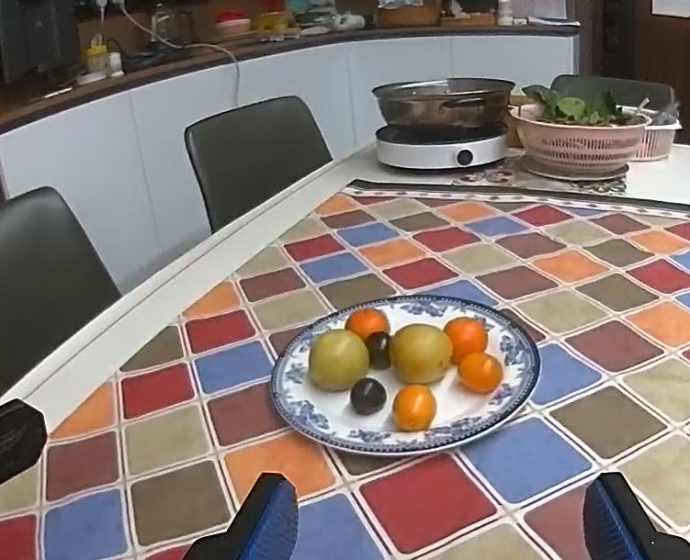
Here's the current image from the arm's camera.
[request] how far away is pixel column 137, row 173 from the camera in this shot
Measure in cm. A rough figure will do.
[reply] About 130 cm from the camera.
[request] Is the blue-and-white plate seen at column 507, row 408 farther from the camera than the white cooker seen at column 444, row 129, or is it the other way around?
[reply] The white cooker is farther.
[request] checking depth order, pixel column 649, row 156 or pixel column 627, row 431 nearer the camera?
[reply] Pixel column 627, row 431 is nearer.
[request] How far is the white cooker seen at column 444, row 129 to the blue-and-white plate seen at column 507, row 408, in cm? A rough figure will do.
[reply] Around 68 cm.
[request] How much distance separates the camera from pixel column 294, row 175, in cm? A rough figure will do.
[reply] Around 122 cm.
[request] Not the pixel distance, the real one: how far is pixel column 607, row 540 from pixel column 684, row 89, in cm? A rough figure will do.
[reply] I'd say 257 cm.
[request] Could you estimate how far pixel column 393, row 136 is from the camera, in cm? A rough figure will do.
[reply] Estimated at 103 cm.
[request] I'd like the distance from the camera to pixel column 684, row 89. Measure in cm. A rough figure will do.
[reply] I'd say 205 cm.
